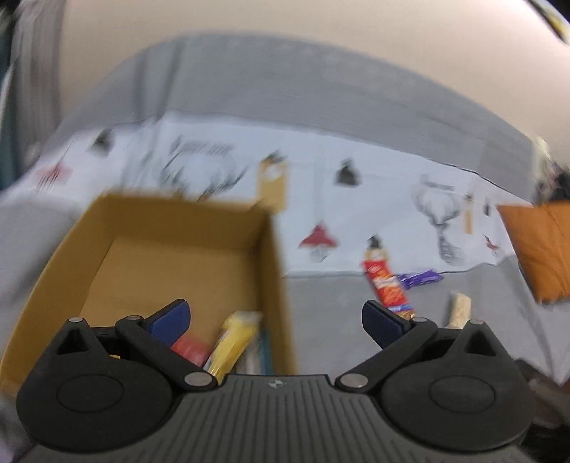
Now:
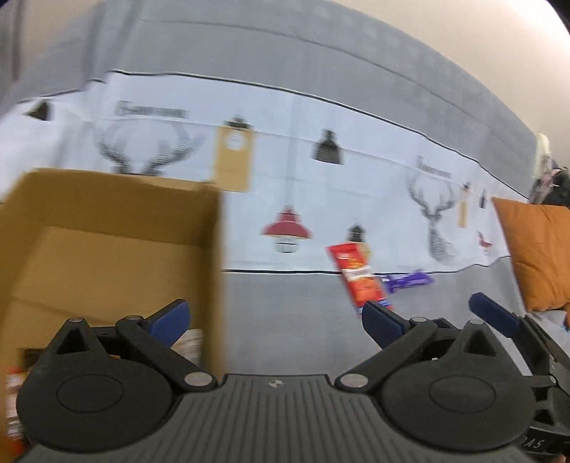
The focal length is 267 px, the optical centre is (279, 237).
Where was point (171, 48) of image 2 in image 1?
[212, 93]
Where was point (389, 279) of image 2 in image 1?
[405, 277]
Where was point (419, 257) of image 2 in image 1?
[431, 260]
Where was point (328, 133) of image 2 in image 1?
[347, 160]
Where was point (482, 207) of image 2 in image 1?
[486, 214]
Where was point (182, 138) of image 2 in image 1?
[228, 168]
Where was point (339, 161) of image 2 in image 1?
[357, 184]
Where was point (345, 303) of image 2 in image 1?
[371, 296]
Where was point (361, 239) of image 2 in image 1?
[379, 246]
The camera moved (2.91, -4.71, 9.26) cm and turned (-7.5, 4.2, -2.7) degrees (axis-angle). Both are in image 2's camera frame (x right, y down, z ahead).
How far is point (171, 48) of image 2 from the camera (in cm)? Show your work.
In image 1: (212, 93)
Lens distortion: too large to triangulate
Depth by eye ≈ 35.8 cm
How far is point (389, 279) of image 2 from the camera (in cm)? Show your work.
In image 1: (405, 277)
Lens distortion: too large to triangulate
Depth by eye ≈ 44.1 cm
